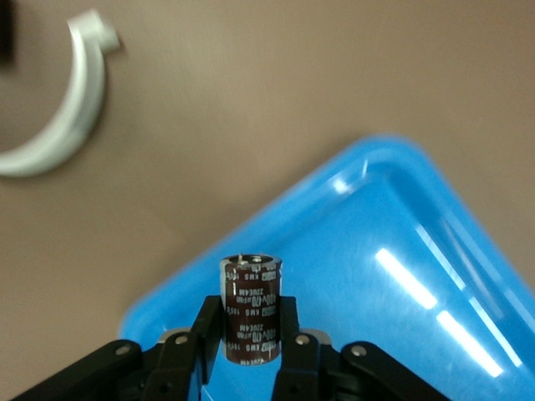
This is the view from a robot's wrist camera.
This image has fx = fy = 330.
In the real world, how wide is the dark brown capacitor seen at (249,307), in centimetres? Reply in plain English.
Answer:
The dark brown capacitor seen at (249,307) is approximately 2.5 centimeters in width.
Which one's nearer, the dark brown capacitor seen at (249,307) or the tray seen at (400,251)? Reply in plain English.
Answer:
Depth-wise, of the dark brown capacitor seen at (249,307) and the tray seen at (400,251), the nearer is the dark brown capacitor.
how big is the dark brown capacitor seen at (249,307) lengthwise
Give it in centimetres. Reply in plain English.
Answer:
The real-world length of the dark brown capacitor seen at (249,307) comes to approximately 4.9 centimeters.
